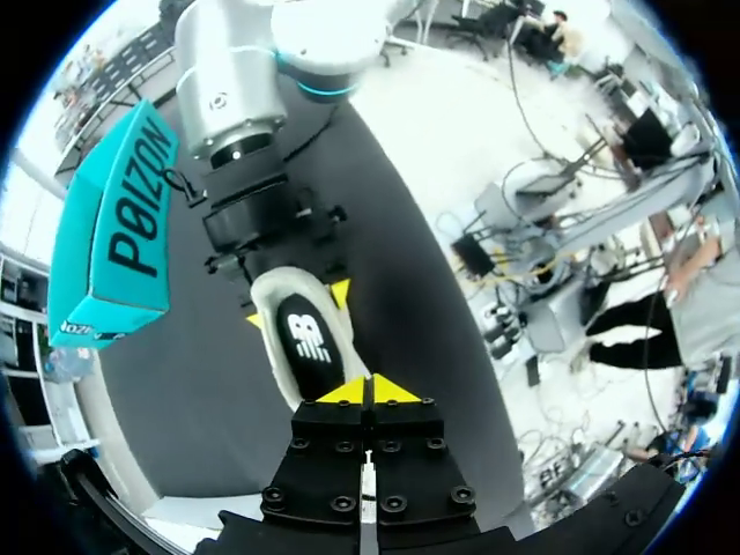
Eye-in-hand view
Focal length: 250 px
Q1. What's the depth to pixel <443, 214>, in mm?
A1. Roughly 1069 mm from the viewpoint.

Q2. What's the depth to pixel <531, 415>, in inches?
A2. About 38.4 in.

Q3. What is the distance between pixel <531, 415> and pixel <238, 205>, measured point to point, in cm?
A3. About 147.8 cm.

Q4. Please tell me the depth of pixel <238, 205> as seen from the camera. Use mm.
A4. Maybe 142 mm.

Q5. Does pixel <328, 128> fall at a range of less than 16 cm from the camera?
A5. No

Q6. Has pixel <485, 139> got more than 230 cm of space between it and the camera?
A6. No

